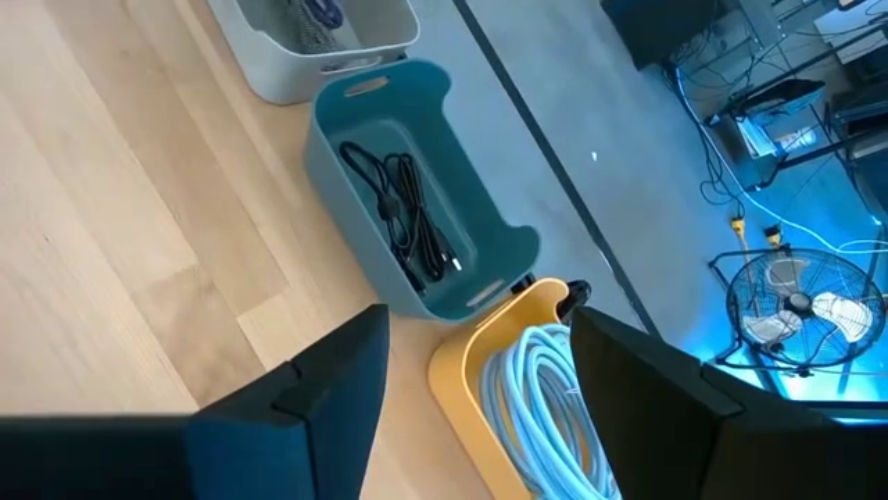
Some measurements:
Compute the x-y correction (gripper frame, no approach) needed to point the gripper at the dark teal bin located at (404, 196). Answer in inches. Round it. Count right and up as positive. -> -2, -2
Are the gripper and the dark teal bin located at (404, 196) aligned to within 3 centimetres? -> No.
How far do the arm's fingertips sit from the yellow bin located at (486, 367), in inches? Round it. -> 10
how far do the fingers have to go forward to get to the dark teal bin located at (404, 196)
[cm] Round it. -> 31
